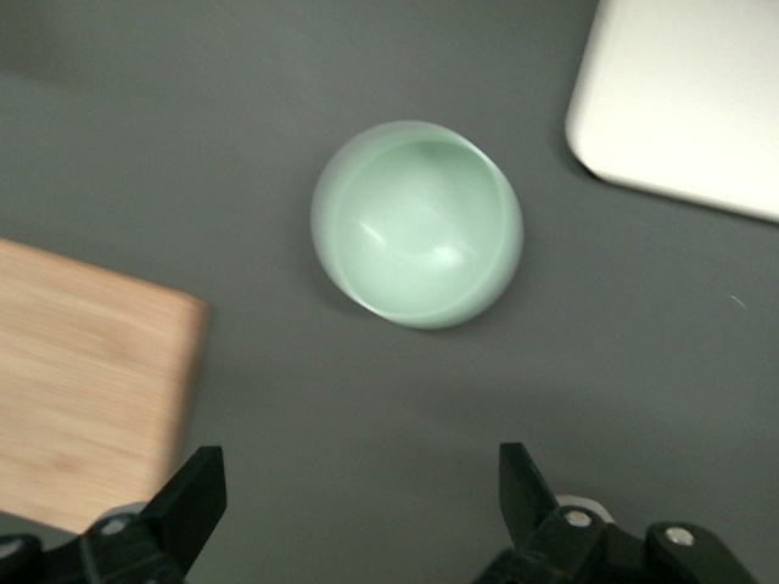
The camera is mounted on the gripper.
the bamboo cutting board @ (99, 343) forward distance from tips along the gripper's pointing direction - 239 millimeters
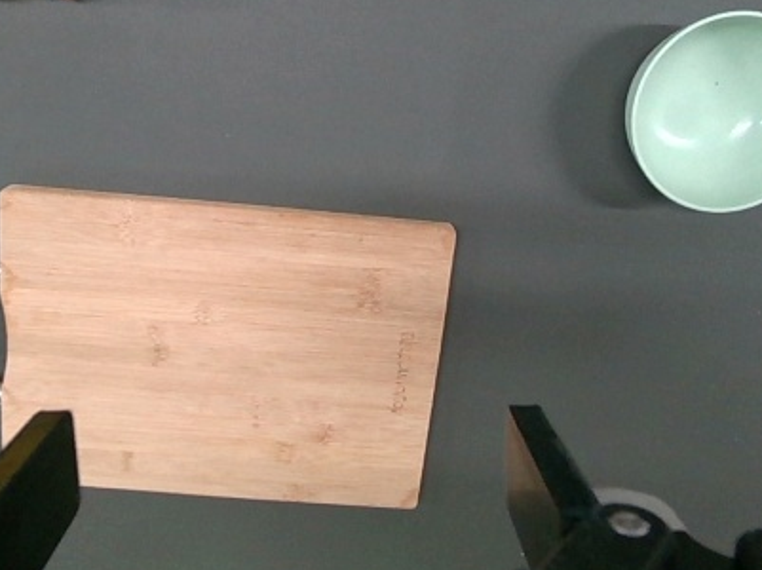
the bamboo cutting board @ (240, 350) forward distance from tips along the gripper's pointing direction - 386 millimeters
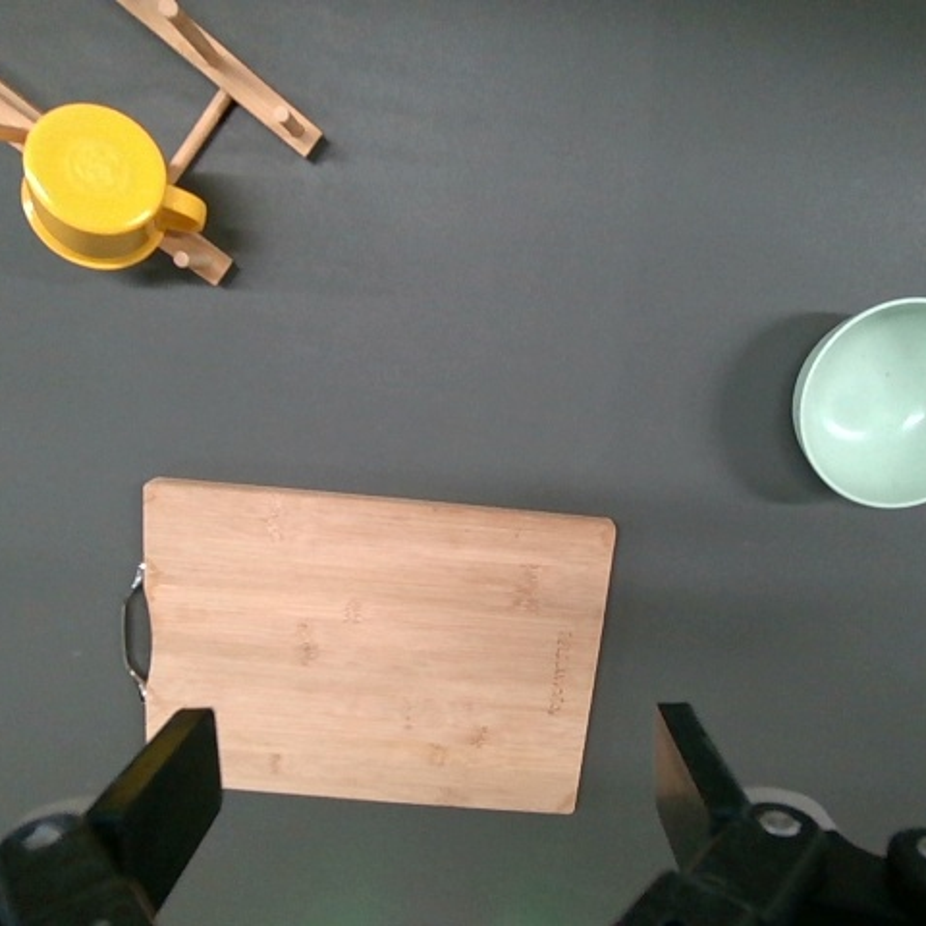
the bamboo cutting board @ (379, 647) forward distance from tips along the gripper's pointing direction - 376 millimeters
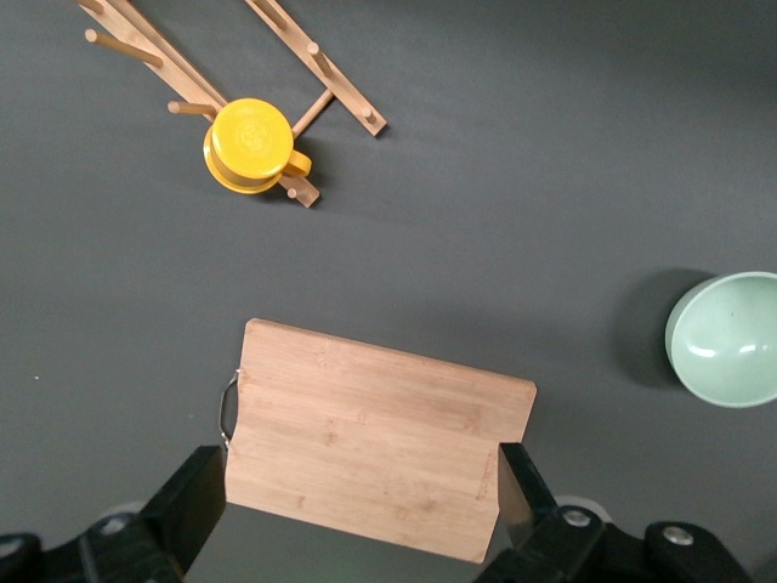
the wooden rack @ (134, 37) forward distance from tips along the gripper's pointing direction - 277 millimeters
